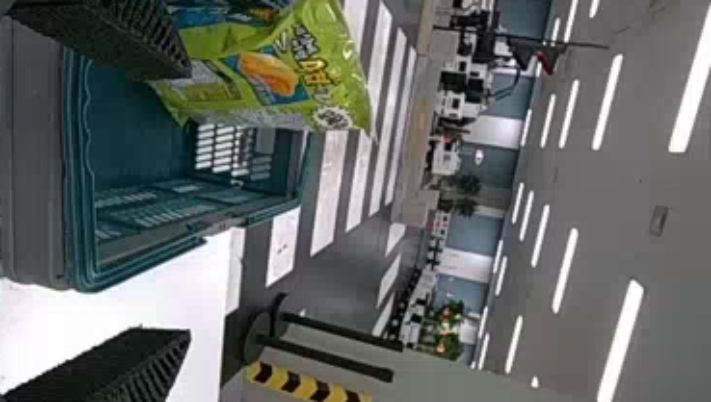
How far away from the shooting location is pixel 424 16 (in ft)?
19.747

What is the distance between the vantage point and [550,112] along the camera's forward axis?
9935mm

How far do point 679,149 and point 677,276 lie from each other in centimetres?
106.2

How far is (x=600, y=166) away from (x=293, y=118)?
6.000 metres

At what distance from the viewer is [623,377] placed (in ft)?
11.751

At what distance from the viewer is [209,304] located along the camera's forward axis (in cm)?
62.8

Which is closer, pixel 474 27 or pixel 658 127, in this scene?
pixel 658 127

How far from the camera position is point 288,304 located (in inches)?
120.79

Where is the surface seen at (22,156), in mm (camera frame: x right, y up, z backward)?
(-159, 21, -195)

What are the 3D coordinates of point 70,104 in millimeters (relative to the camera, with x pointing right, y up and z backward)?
(-133, 45, -191)

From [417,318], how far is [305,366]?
7385mm

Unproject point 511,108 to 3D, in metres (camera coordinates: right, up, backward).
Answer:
(5.008, 2.979, -13.513)

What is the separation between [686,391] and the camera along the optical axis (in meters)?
2.703

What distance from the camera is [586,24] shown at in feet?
25.924

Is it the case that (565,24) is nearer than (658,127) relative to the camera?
No

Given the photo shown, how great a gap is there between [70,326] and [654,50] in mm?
5552

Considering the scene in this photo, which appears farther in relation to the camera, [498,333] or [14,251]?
[498,333]

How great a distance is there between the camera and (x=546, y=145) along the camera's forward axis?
31.754 feet

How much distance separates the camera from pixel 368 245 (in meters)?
5.519

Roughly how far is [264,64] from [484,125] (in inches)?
565.23

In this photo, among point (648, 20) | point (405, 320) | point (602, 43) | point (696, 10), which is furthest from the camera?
point (405, 320)

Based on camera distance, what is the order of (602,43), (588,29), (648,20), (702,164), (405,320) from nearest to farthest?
(702,164), (648,20), (602,43), (588,29), (405,320)

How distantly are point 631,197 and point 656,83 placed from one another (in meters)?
1.165
